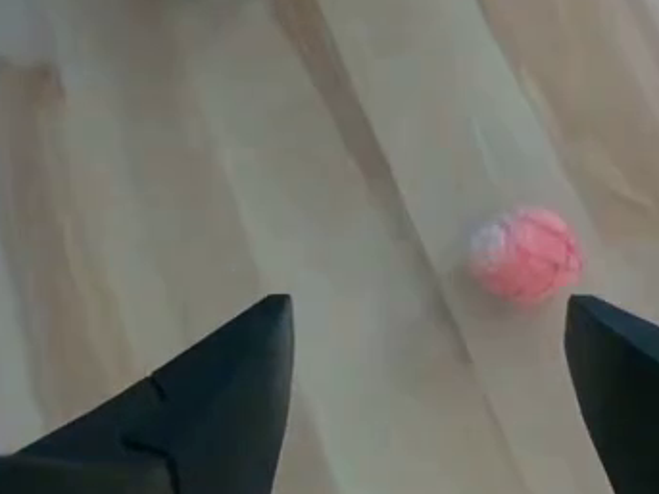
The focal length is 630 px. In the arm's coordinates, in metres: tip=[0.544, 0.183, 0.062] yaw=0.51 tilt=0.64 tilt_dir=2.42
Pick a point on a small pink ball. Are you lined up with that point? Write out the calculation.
Small pink ball: pixel (527, 256)
Spot straight below the gripper: (482, 342)
Error right in the image ≈ 0.013 m
Error up in the image ≈ 0.019 m
Image right, in the arm's axes = (cos(yaw), sin(yaw)) = (cos(0.51), sin(0.51)) = (0.873, 0.488)
Image up, in the arm's axes = (-sin(yaw), cos(yaw)) = (-0.488, 0.873)
Move = error right × image right + error up × image up = 0.013 × (0.873, 0.488) + 0.019 × (-0.488, 0.873) = (0.002, 0.023) m
Goal = tip + move = (0.544, 0.183) + (0.002, 0.023) = (0.546, 0.206) m
Length of the move = √(0.002² + 0.023²) = 0.023 m
Lined up (within 0.02 m)? 0.023 ≥ 0.02, so no
